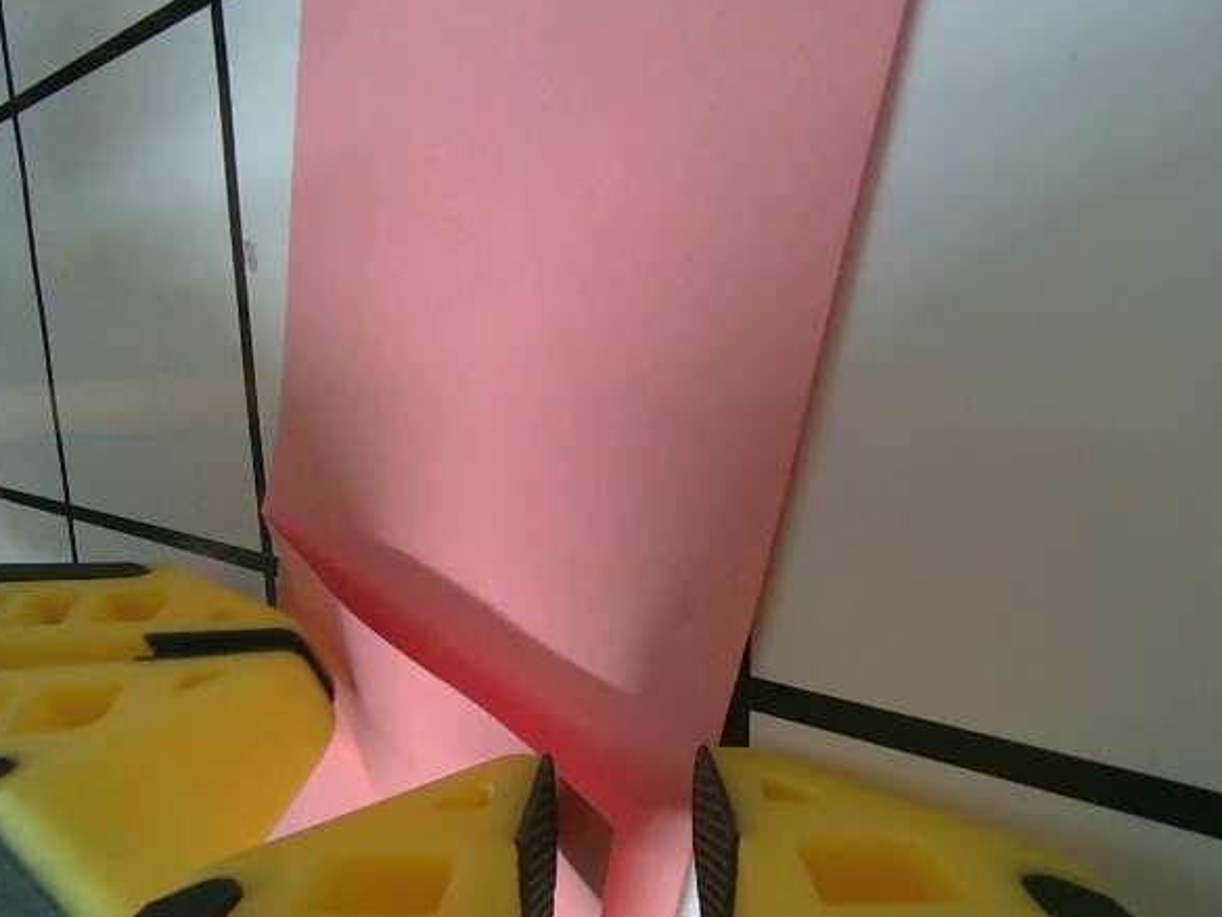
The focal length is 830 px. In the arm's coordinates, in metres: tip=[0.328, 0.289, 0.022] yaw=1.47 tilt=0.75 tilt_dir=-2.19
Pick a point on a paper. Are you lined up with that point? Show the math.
Paper: pixel (591, 292)
Going straight down, the gripper lands at: (675, 763)
Offset right in the picture ≈ -0.010 m
Offset up in the picture ≈ 0.057 m
Picture right, in the arm's axes = (cos(yaw), sin(yaw)) = (cos(1.47), sin(1.47)) = (0.101, 0.995)
Picture up, in the arm's axes = (-sin(yaw), cos(yaw)) = (-0.995, 0.101)
Move = offset right × picture right + offset up × picture up = -0.010 × (0.101, 0.995) + 0.057 × (-0.995, 0.101) = (-0.058, -0.004) m
Target = tip + move = (0.328, 0.289) + (-0.058, -0.004) = (0.270, 0.285) m
Length of the move = √((-0.058)² + (-0.004)²) = 0.058 m
Lined up (within 0.02 m)? 0.058 ≥ 0.02, so no
